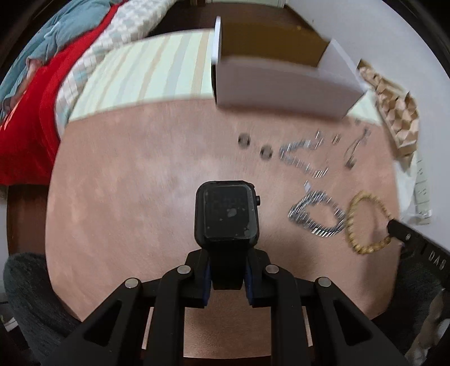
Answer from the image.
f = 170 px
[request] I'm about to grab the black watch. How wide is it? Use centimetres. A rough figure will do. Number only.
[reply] 3
